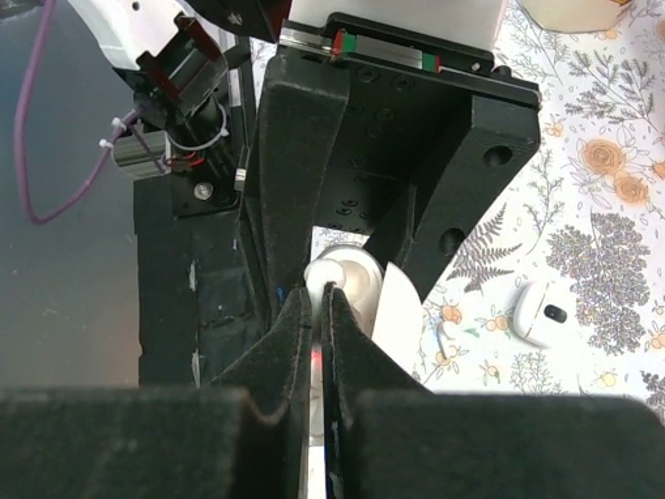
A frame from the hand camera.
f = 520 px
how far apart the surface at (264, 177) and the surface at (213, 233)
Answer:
~0.380 m
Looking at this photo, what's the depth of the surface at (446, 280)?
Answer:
~0.471 m
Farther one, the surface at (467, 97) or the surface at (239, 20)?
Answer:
the surface at (239, 20)
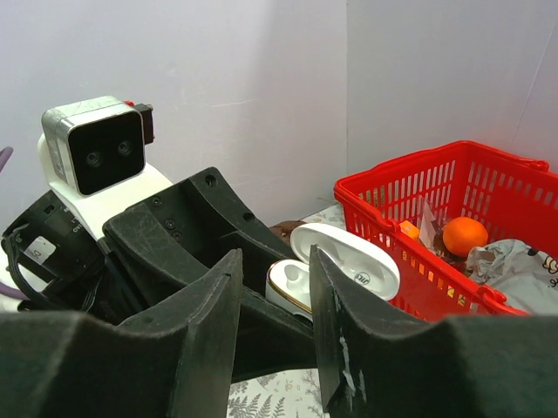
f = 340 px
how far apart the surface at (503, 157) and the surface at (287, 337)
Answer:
~0.616 m
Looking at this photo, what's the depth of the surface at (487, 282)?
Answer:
~0.488 m
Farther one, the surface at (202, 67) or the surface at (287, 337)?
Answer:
the surface at (202, 67)
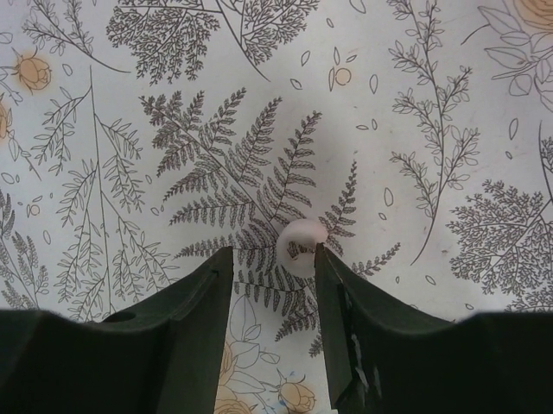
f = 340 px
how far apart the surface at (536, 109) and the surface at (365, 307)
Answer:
~0.127 m
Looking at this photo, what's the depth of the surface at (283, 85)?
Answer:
~0.158 m
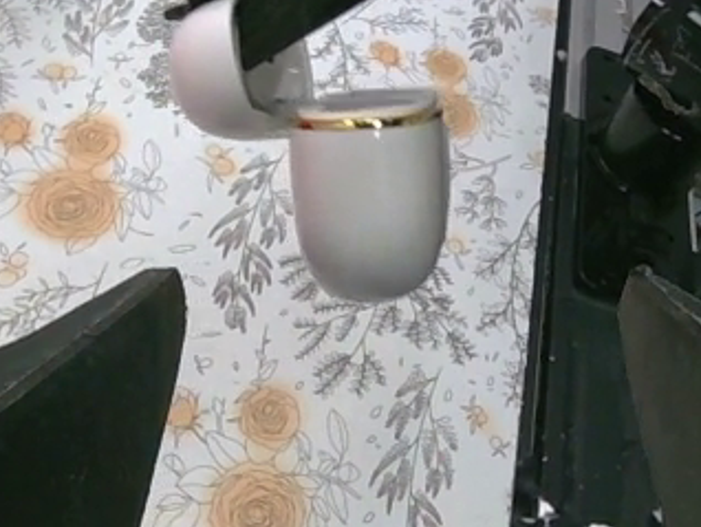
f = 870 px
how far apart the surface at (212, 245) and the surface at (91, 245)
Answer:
~0.056 m
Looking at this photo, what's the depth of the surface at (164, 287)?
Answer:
~0.144 m
